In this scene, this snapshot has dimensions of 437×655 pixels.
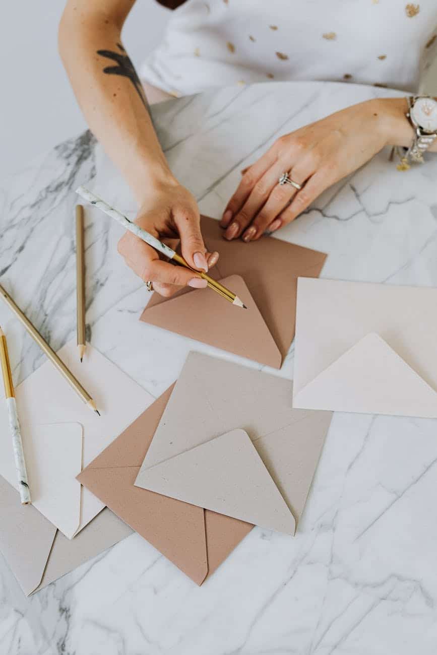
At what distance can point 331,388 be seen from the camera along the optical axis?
1.95 ft

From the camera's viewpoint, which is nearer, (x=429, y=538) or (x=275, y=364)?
(x=429, y=538)

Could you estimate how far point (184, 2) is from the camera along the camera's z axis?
102 centimetres

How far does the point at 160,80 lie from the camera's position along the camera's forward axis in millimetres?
995

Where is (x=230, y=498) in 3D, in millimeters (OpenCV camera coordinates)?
(12, 170, 538)

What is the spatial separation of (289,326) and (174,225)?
7.5 inches

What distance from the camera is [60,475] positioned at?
567mm

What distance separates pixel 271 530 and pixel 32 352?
1.14 feet

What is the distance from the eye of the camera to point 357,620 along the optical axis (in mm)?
493

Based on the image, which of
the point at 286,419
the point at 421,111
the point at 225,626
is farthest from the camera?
the point at 421,111

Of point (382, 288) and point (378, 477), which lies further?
point (382, 288)

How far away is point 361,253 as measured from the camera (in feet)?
2.30

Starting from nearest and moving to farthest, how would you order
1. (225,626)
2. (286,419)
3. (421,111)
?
(225,626) < (286,419) < (421,111)

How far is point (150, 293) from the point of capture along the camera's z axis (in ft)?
2.25

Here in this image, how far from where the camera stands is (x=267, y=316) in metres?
0.66

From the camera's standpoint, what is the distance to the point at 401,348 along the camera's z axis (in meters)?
0.62

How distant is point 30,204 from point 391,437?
0.57 meters

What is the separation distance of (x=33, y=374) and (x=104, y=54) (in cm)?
49

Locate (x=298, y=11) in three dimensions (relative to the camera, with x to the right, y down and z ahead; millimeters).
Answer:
(120, -474, 812)

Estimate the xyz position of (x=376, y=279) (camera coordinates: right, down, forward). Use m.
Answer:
(0.20, -0.06, 0.68)

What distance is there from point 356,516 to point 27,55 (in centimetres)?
156

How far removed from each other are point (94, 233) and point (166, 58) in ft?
1.44

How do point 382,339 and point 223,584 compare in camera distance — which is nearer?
point 223,584
